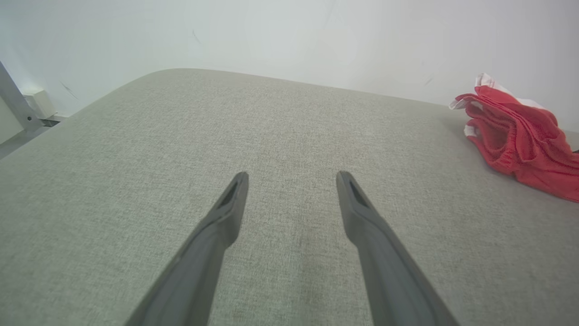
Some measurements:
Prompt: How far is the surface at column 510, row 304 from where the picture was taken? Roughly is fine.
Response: around 14 centimeters

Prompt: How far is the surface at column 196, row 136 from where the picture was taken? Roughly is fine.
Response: around 24 centimeters

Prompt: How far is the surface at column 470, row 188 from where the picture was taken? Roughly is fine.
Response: around 21 centimeters

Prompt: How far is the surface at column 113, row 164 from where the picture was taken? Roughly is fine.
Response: around 20 centimeters

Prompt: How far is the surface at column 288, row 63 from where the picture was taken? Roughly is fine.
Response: around 55 centimeters

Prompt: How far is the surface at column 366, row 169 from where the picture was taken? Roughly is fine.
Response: around 22 centimeters

